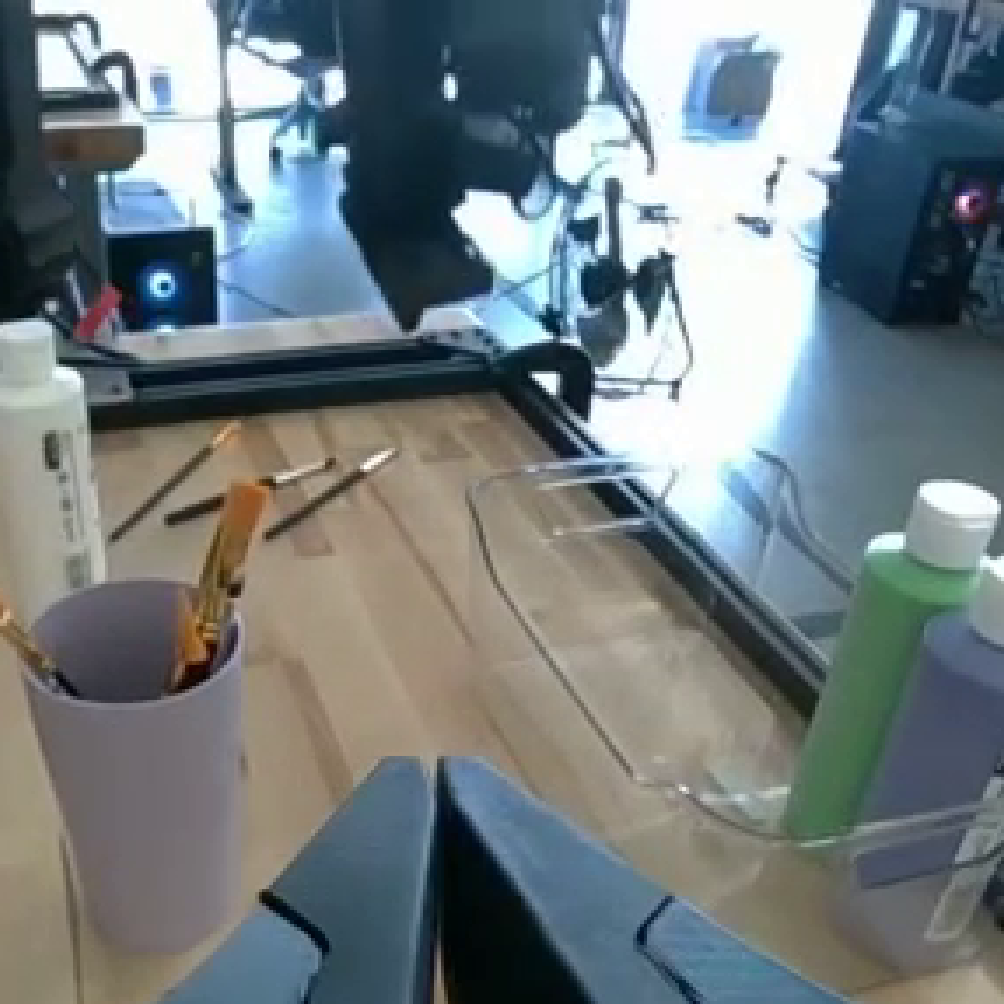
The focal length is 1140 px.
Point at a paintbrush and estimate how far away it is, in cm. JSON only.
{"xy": [225, 435], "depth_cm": 80.6}
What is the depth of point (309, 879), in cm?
7.8
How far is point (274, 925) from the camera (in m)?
0.07
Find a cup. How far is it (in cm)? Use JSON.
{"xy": [138, 746], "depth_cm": 37.5}
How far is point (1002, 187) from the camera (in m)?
3.02
